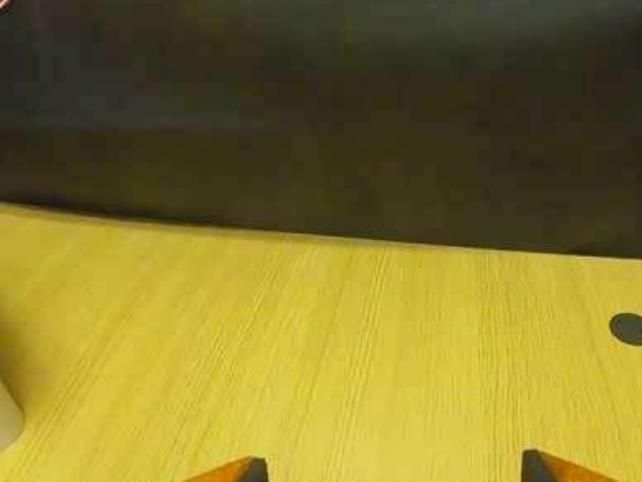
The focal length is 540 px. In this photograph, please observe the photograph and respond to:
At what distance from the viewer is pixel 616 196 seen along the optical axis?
523mm

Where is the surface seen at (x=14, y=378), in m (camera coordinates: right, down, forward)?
(-0.319, 0.156, 0.459)

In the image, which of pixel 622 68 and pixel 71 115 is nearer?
pixel 622 68

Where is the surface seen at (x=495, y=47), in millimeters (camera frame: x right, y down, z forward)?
(155, -203, 438)

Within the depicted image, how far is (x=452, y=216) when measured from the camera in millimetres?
594

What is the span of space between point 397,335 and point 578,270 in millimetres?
254

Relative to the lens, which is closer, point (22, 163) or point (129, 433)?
point (129, 433)

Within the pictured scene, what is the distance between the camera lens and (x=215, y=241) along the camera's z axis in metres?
0.67

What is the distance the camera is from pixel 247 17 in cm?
46.7

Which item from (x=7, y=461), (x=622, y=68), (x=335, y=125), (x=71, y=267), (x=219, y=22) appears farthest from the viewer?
(x=71, y=267)

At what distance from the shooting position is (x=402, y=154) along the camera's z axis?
544 millimetres

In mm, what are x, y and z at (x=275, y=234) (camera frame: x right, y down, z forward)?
(-58, -9, 672)

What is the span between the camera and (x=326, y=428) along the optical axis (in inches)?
16.41

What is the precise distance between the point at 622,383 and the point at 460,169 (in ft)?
0.99

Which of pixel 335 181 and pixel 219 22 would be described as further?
pixel 335 181

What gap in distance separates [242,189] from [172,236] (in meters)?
0.14

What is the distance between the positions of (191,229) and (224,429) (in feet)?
1.14

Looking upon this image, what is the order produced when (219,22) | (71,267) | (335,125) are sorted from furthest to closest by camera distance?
(71,267) > (335,125) > (219,22)

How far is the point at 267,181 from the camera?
0.60 meters

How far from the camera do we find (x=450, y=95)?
18.99 inches

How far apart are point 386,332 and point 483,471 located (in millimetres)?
191

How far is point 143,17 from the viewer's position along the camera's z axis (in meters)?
0.48

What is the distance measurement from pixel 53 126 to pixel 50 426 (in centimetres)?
39.0
